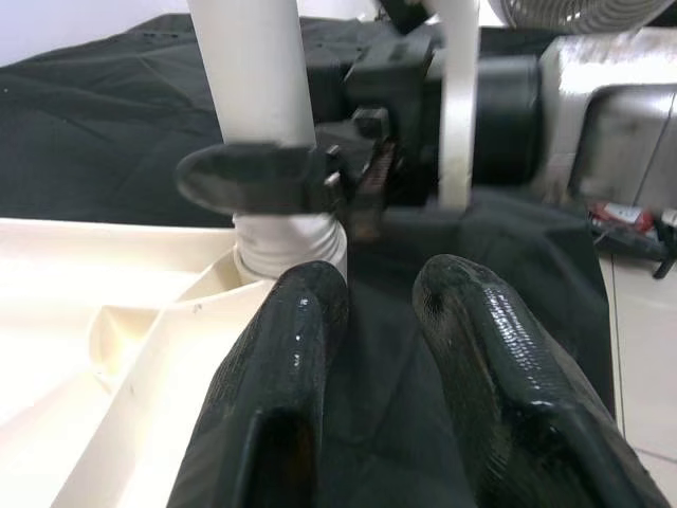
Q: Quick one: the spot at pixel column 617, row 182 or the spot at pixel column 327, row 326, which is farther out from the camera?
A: the spot at pixel column 617, row 182
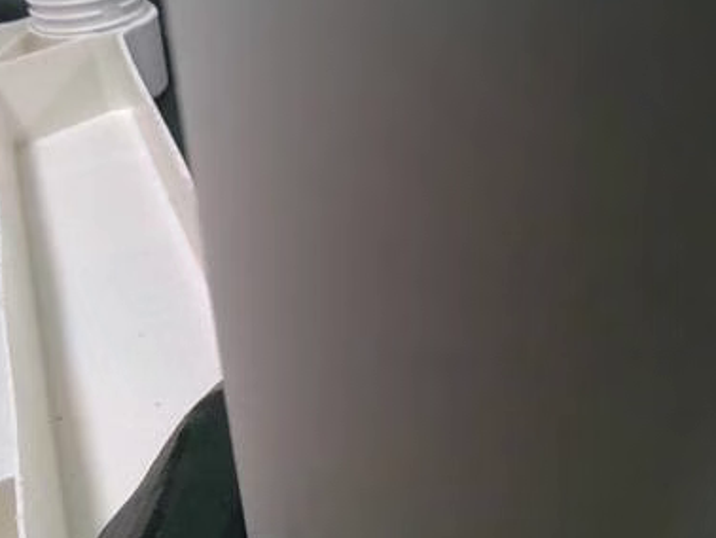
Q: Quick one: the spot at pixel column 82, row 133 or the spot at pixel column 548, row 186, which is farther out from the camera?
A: the spot at pixel column 82, row 133
